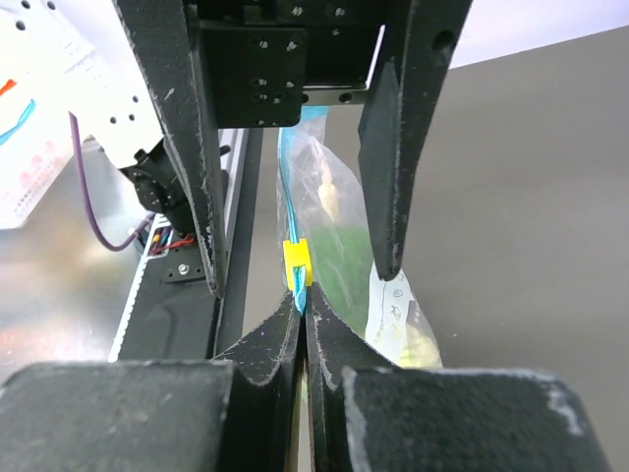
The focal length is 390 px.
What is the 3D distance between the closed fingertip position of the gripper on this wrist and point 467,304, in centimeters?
28.7

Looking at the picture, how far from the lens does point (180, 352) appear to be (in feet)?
1.425

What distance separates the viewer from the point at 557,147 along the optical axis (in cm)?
47.0

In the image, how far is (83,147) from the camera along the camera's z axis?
31.45 inches

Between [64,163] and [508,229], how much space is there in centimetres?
79.6

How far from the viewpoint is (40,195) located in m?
0.712

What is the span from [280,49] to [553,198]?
0.404 meters

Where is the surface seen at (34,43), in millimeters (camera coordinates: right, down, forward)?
(-249, -174, 339)

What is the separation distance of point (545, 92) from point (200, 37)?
566 millimetres

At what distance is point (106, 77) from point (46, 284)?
13.91 inches

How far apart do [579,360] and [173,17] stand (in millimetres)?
386

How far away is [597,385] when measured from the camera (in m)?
0.314

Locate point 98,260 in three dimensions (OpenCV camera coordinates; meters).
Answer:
(-0.323, 0.031, 0.573)

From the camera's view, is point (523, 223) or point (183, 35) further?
point (523, 223)

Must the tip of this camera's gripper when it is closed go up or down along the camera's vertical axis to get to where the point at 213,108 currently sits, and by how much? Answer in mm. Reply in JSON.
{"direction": "up", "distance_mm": 71}

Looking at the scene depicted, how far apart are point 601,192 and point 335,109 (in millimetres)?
392

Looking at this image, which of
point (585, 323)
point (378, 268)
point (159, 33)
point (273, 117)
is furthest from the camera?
point (585, 323)

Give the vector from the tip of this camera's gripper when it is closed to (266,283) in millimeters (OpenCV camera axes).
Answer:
(-54, 34, 319)

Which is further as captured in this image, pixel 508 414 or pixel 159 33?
pixel 159 33

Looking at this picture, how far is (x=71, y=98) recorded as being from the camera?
0.371 meters

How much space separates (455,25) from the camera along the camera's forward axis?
0.114 meters

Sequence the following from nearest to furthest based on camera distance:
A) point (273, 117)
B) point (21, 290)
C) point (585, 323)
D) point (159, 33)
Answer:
point (159, 33)
point (273, 117)
point (585, 323)
point (21, 290)

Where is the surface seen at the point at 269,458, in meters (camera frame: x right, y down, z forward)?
(-0.006, 0.031, 0.054)

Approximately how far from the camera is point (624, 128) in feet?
1.511

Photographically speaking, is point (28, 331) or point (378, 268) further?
point (28, 331)

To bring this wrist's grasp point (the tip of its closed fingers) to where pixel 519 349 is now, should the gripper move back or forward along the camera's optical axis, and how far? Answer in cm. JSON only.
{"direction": "forward", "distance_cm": 19.8}

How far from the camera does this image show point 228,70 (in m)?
0.146
